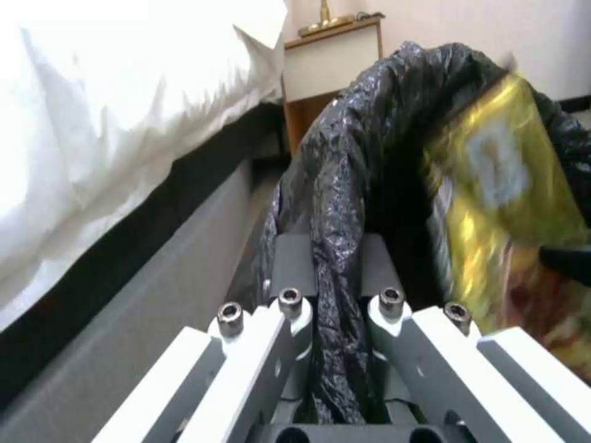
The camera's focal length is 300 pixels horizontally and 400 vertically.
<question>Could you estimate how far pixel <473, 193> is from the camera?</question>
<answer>About 150 millimetres.</answer>
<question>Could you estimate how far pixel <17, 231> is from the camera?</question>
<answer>About 291 millimetres.</answer>
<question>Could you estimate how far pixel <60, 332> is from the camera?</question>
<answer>About 393 millimetres.</answer>
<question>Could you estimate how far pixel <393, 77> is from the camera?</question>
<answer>About 136 millimetres.</answer>
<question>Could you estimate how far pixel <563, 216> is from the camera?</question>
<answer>About 141 millimetres.</answer>
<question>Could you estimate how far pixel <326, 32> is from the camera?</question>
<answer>About 1095 millimetres.</answer>
